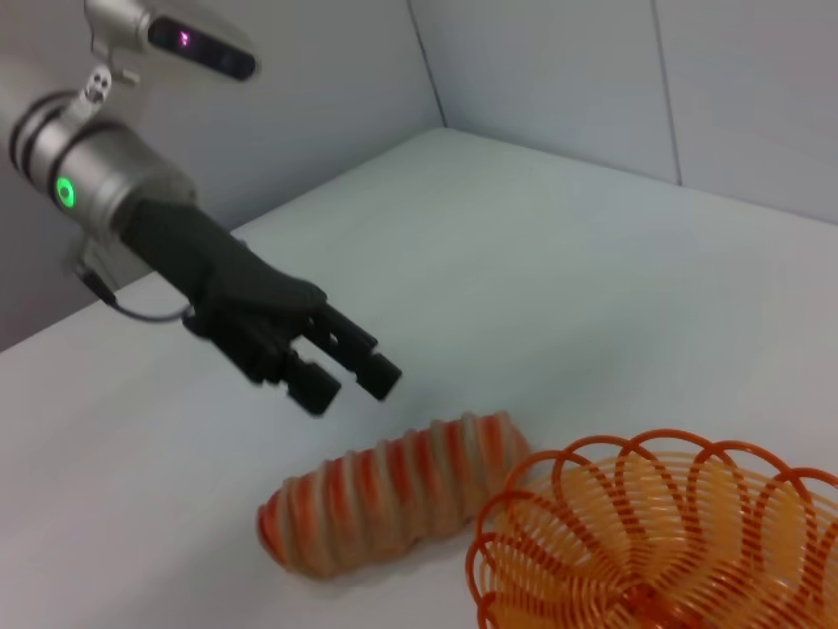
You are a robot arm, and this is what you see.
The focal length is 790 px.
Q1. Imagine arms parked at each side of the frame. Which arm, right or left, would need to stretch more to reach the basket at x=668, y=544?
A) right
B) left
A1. B)

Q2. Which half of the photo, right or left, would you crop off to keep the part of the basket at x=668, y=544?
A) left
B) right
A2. A)

